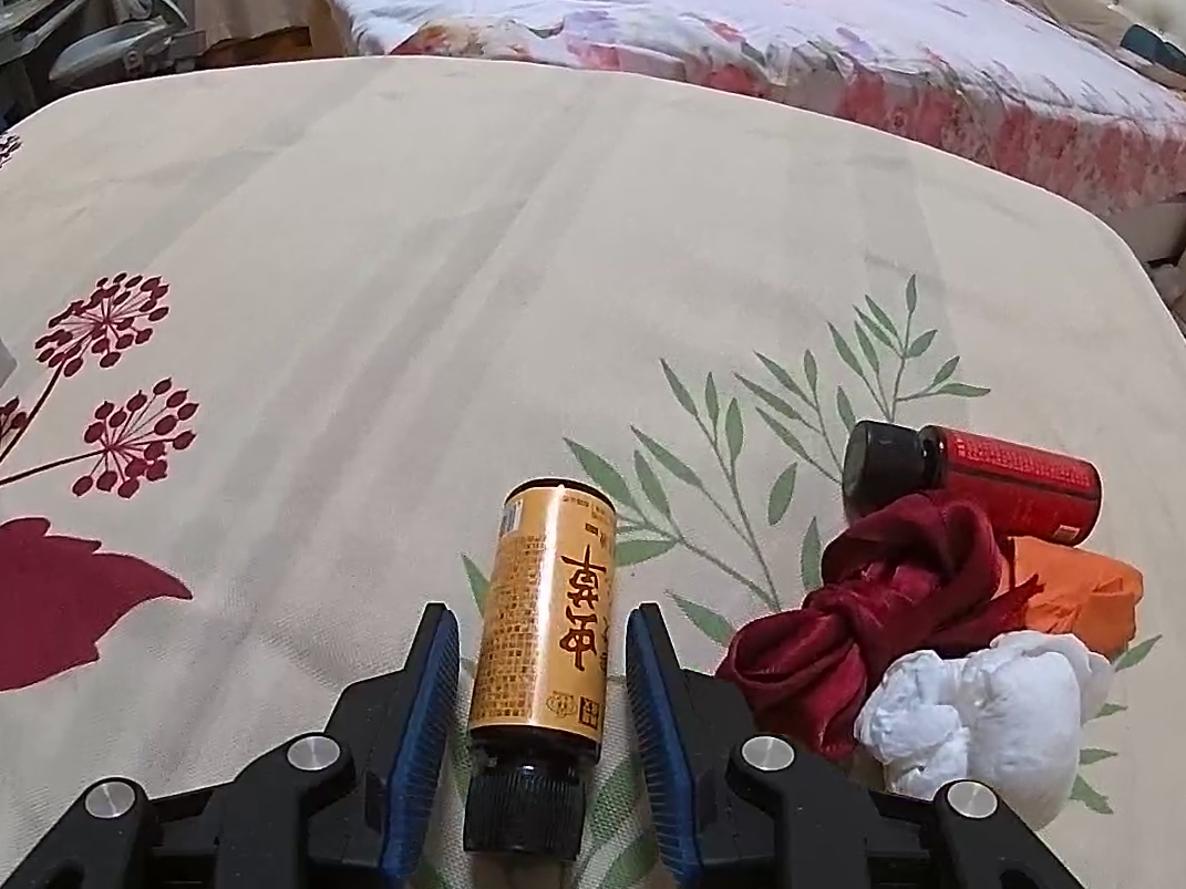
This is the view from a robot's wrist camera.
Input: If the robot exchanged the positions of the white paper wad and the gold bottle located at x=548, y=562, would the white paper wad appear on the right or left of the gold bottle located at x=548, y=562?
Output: left
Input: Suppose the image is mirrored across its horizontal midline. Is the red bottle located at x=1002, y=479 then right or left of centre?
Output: right
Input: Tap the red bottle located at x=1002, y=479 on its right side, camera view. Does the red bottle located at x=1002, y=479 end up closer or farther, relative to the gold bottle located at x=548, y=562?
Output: closer
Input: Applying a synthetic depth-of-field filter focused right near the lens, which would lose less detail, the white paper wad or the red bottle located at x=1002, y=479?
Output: the white paper wad
